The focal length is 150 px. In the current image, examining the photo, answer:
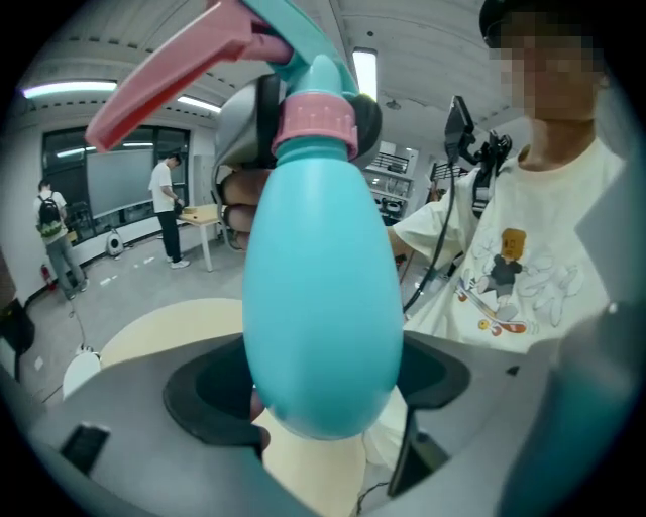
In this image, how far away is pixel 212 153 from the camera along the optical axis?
11.453 feet

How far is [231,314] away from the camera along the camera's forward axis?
2.020 ft

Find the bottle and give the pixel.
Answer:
(321, 304)

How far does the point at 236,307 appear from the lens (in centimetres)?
66.1

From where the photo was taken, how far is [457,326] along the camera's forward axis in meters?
0.195

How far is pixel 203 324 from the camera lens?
52.3cm
